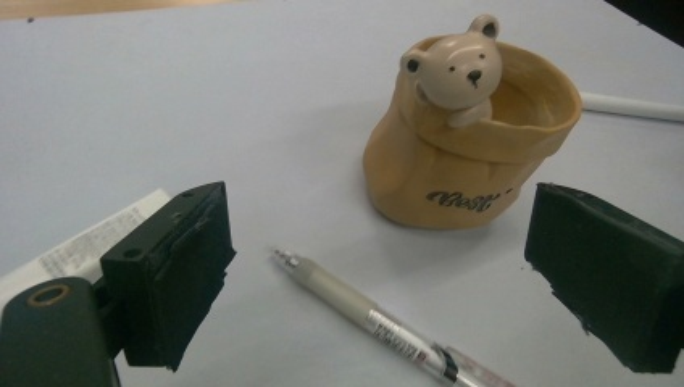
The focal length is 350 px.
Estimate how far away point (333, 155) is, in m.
0.22
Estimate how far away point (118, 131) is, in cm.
20.6
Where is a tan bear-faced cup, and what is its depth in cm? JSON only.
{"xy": [483, 113], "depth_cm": 13.1}
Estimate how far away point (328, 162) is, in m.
0.21
